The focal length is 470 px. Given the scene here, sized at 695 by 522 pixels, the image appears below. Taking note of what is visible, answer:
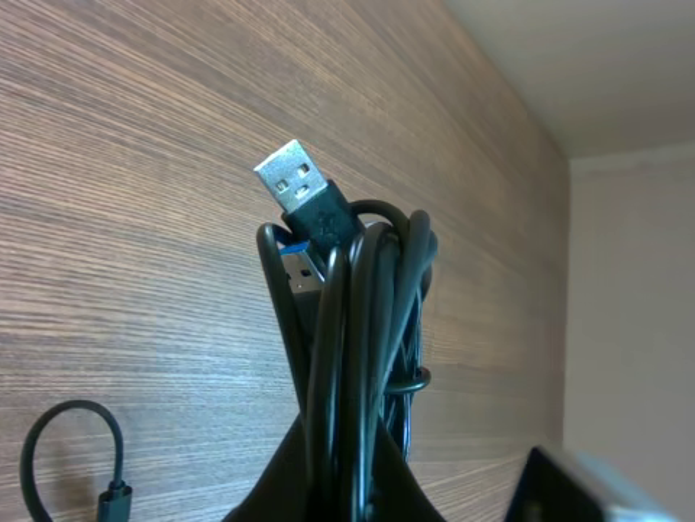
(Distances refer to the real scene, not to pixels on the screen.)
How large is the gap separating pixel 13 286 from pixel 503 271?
53.9 cm

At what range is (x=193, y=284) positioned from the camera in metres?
0.270

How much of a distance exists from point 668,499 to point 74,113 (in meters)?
0.880

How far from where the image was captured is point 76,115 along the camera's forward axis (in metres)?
0.225

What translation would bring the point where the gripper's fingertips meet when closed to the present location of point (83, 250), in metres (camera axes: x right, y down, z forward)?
(-0.126, -0.039, 0.130)

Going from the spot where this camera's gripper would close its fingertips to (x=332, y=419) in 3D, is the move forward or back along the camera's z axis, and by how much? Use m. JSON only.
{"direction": "back", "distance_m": 0.021}

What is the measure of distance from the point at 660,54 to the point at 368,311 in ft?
2.212

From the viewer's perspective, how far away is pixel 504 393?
0.606 meters

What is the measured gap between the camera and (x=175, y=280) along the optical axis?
0.262 m

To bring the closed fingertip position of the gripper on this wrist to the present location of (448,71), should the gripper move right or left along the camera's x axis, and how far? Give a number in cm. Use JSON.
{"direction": "right", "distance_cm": 11.3}

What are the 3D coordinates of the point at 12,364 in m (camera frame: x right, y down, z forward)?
(-0.147, 0.045, 0.201)

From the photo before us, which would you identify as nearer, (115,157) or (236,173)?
(115,157)

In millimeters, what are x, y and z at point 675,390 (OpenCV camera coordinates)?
(502, 199, 718)

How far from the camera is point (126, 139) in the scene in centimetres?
24.4

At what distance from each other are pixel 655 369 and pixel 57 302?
82.4 cm

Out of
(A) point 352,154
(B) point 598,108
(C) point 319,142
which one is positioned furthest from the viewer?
(B) point 598,108

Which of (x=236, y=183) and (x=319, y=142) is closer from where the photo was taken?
(x=236, y=183)

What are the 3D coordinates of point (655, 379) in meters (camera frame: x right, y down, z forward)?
(0.483, 0.185, 0.736)

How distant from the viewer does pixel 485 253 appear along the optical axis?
0.576 m

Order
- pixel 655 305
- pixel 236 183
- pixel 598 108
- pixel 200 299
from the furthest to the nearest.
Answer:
1. pixel 655 305
2. pixel 598 108
3. pixel 236 183
4. pixel 200 299

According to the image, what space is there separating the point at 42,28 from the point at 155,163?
0.077m

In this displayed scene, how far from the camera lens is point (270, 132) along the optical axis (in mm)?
318

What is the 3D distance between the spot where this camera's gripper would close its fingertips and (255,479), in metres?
0.238

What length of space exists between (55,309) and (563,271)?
2.595 feet

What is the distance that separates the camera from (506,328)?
61.6 cm

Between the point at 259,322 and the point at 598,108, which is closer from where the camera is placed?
the point at 259,322

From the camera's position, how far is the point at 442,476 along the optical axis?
18.92 inches
